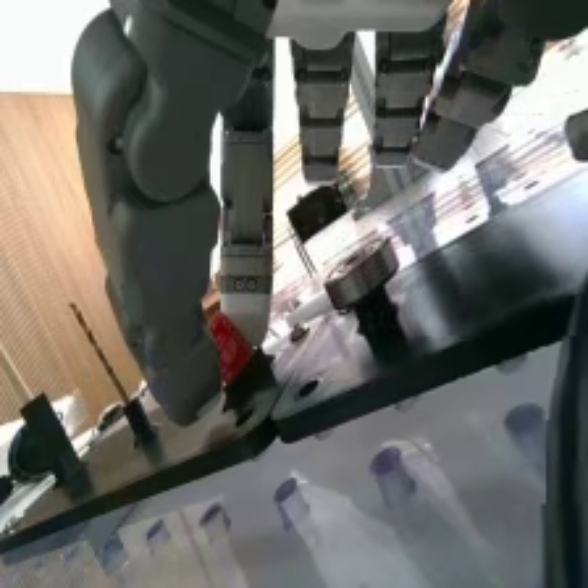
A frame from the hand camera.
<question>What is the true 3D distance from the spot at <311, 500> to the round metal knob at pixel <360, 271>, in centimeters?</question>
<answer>Approximately 5.0 centimeters.</answer>
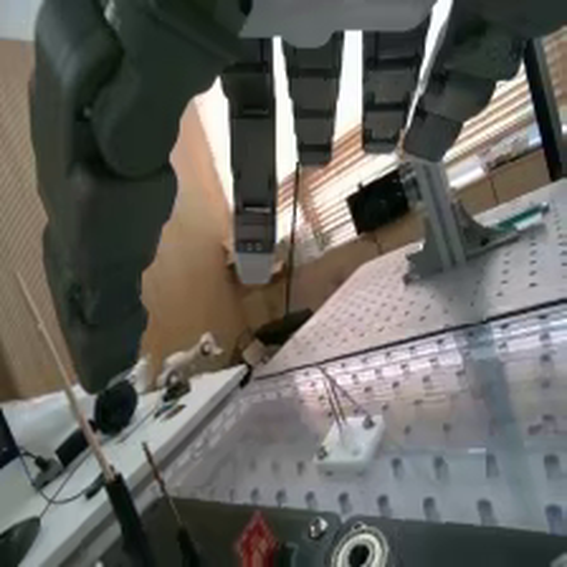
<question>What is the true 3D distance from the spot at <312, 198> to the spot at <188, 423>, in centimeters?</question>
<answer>Approximately 258.5 centimeters.</answer>
